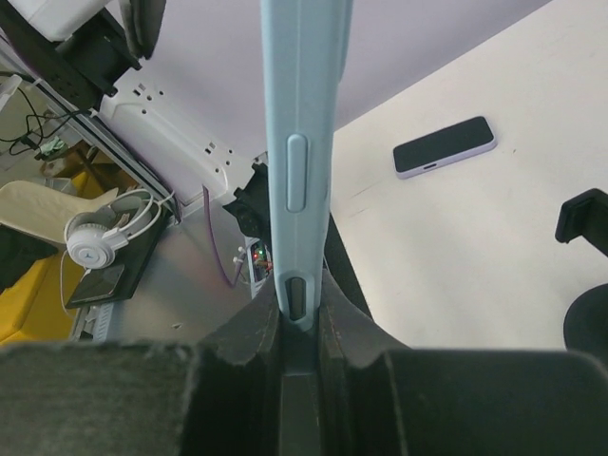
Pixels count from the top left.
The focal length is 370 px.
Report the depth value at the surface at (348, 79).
~0.777 m.

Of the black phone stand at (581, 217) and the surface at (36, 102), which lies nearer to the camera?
The black phone stand at (581, 217).

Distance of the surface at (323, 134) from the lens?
~0.070 m.

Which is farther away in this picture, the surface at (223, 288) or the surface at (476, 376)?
The surface at (223, 288).

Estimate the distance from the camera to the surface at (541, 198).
~0.446 m.

